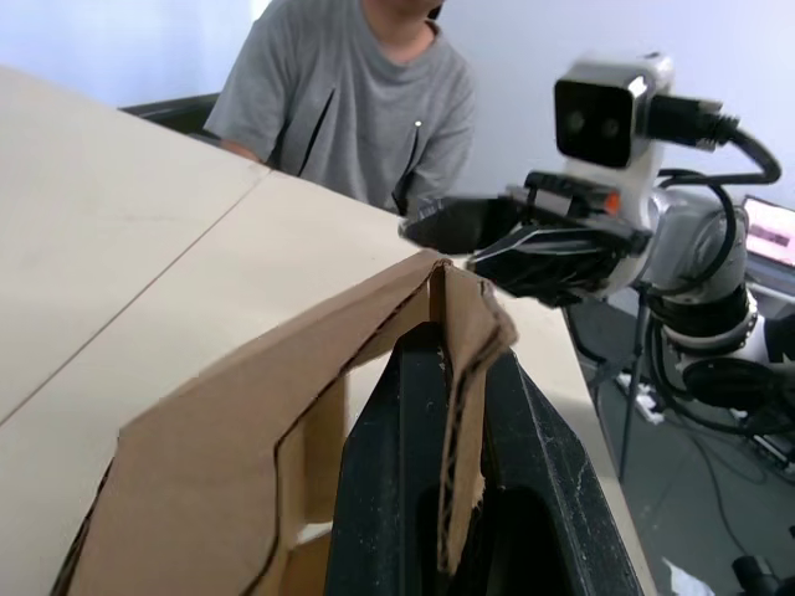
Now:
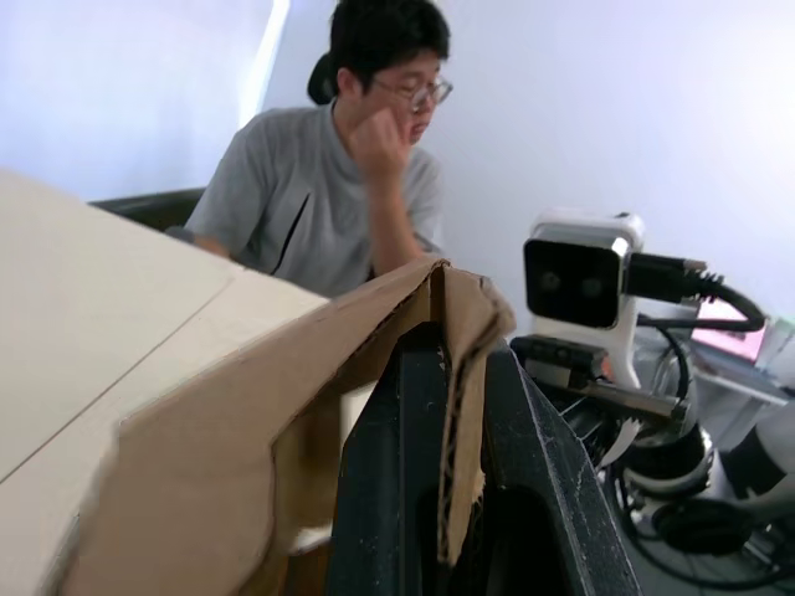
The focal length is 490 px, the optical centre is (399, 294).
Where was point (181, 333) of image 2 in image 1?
[211, 234]
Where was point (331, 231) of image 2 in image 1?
[357, 132]
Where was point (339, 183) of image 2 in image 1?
[367, 76]
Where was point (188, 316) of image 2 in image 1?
[216, 217]
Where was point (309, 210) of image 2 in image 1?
[334, 109]
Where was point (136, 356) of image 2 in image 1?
[167, 257]
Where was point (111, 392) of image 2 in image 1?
[145, 291]
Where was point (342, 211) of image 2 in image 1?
[368, 109]
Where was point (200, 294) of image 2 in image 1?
[227, 196]
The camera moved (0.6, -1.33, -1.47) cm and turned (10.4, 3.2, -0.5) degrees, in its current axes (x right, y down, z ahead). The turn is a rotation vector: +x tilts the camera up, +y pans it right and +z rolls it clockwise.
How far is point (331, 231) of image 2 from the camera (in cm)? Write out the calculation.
In image 1: (357, 132)
Lens distortion: small
With the camera's turn undone = (357, 132) rotated by (-10.4, -3.2, 0.5) degrees = (333, 225)
Parallax in y = 225 - 231 = -6 px, too small to triangulate
Estimated depth ≈ 93.7 cm
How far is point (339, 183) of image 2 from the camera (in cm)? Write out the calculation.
In image 1: (367, 76)
Lens distortion: small
With the camera's turn undone = (367, 76) rotated by (-10.4, -3.2, 0.5) degrees = (344, 174)
Parallax in y = 174 - 183 = -9 px, too small to triangulate
Estimated depth ≈ 92.8 cm
